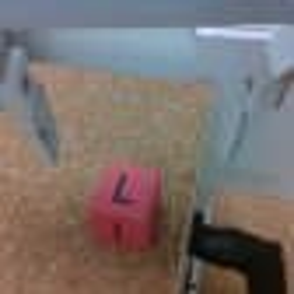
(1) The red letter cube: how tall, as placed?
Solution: about 3.7 cm
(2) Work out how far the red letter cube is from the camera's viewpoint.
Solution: about 20.2 cm
